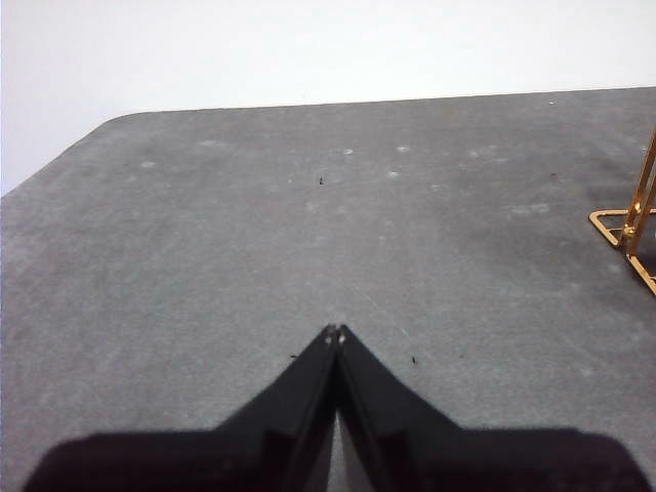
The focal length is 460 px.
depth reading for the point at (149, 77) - 69.6 cm
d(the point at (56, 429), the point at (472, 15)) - 67.0 cm
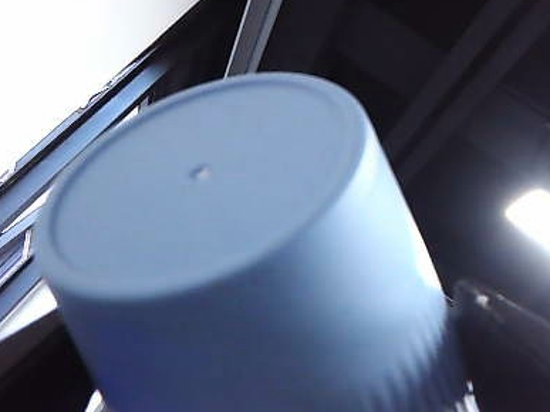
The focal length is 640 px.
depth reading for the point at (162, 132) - 11.4 cm
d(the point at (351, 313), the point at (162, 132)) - 4.7 cm
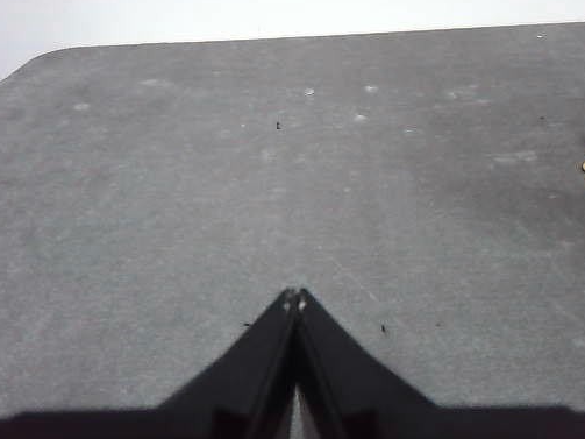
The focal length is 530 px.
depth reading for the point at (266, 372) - 9.1 cm
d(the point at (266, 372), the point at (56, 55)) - 74.5 cm
